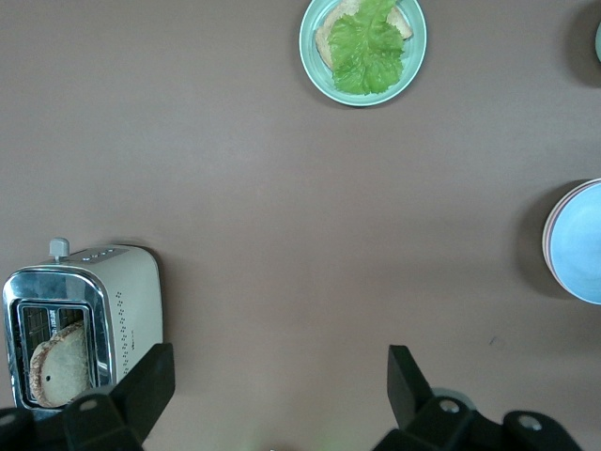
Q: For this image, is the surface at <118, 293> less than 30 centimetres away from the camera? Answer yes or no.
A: No.
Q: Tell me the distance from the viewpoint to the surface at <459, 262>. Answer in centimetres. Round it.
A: Roughly 63 centimetres.
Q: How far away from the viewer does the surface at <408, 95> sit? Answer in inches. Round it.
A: Roughly 23 inches.
